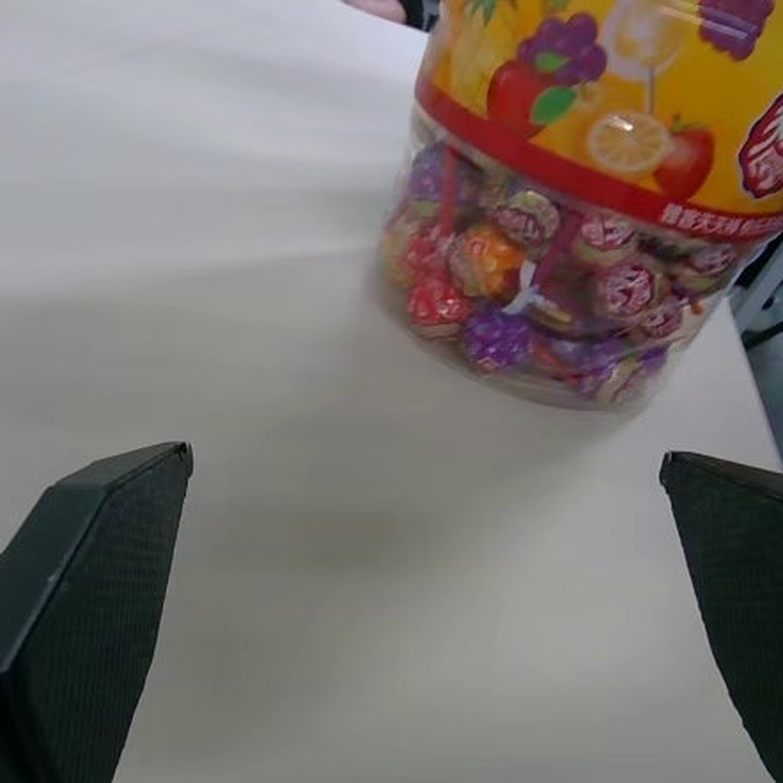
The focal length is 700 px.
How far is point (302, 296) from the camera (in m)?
0.252
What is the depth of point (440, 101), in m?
0.231
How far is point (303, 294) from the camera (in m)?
0.253
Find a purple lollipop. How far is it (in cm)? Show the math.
Location: (498, 337)
Endpoints: (467, 347), (531, 326)
Size in pixels = √((531 − 467)² + (347 − 326)²) = 67 px
True size ≈ 2.3 cm
Depth = focal length × true size / size in pixels = 700 × 2.3 / 67 = 24.0 cm
